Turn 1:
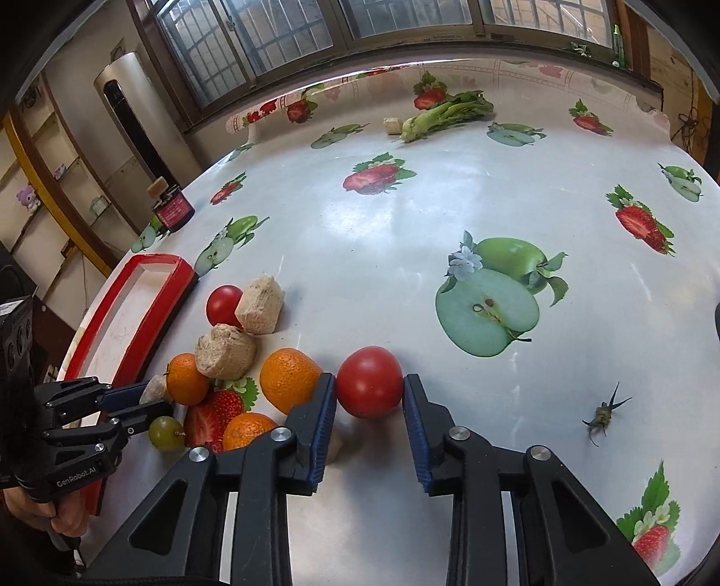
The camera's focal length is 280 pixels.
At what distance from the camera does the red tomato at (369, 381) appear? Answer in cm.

11.1 cm

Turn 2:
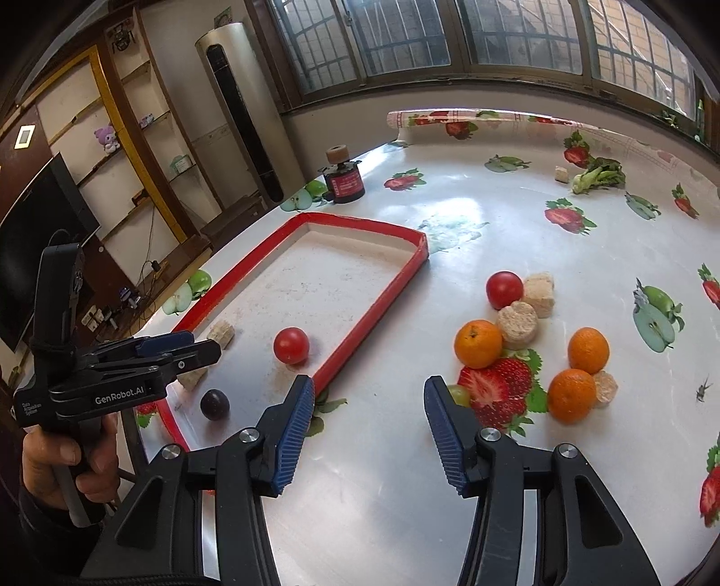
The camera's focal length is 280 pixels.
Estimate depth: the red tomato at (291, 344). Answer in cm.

22.0 cm

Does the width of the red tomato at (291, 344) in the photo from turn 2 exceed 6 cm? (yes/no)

no

